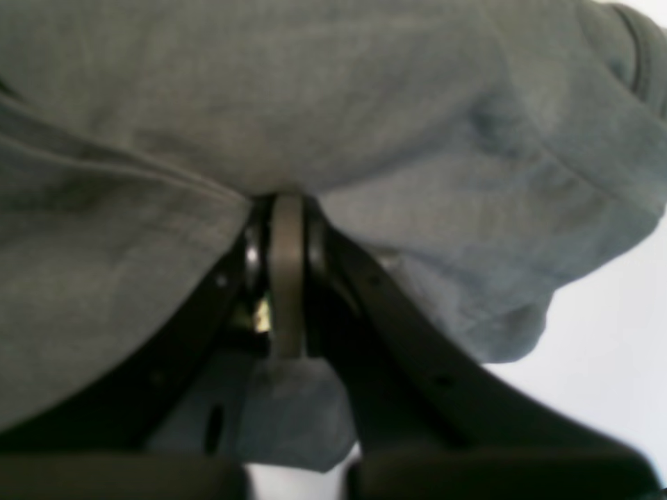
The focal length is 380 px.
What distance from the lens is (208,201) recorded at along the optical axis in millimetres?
107

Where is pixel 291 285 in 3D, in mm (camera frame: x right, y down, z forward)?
(-11, 9, 94)

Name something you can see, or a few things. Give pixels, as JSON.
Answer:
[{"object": "T-shirt", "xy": [123, 138]}]

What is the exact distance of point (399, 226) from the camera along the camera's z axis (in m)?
0.127

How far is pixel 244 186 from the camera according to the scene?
111 mm

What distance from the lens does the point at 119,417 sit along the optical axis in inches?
1.90

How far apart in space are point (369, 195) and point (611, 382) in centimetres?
25.0

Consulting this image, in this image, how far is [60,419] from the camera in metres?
0.047

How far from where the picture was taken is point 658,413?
327 mm

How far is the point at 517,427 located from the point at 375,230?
0.078 meters

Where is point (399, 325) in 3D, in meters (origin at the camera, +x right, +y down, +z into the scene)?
(0.012, 0.014, 0.071)

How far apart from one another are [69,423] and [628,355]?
1.013 feet

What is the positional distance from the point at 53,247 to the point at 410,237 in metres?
0.109

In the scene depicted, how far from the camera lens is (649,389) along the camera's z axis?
0.979ft

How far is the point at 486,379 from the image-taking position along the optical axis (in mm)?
62
